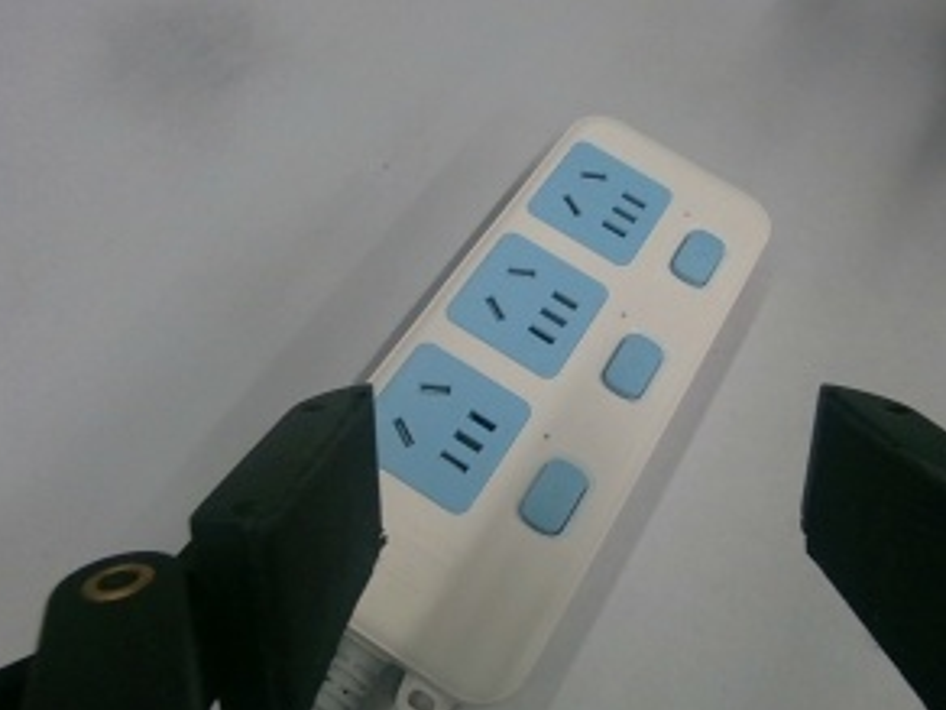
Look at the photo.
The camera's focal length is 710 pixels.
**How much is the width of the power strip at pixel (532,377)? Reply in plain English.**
From the image, the width of the power strip at pixel (532,377) is estimated at 71mm.

